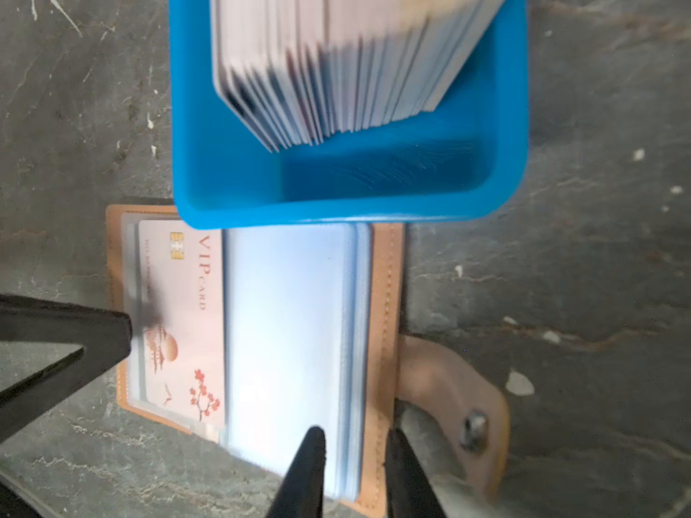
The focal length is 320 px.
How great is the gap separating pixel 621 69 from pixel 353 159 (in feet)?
0.26

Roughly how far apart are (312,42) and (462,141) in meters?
0.06

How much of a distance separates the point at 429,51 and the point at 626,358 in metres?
0.09

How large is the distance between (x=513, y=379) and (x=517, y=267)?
33 millimetres

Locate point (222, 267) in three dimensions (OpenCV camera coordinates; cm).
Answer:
(-5.3, 0.3, 13.9)

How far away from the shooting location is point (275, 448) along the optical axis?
0.433 ft

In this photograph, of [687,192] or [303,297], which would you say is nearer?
[687,192]

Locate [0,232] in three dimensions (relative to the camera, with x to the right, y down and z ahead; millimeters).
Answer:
(-262, -19, 252)

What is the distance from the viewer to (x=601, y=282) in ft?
0.28

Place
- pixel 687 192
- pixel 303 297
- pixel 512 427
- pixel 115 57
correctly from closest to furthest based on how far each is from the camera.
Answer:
pixel 687 192, pixel 512 427, pixel 303 297, pixel 115 57

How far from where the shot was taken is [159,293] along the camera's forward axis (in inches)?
6.16

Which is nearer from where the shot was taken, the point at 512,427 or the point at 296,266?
the point at 512,427

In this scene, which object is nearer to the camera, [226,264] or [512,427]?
[512,427]

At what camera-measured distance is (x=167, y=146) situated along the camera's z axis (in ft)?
0.54

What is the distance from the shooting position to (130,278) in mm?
167

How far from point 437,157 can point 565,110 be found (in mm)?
37

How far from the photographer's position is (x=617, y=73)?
83 millimetres

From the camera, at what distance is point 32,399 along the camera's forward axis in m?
0.13

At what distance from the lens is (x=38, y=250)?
0.746ft

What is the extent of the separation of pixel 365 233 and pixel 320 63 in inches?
2.09

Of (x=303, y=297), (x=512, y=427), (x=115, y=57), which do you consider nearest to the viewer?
(x=512, y=427)

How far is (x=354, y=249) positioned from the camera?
113 millimetres

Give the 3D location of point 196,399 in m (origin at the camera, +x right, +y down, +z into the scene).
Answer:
(-0.069, 0.061, 0.150)
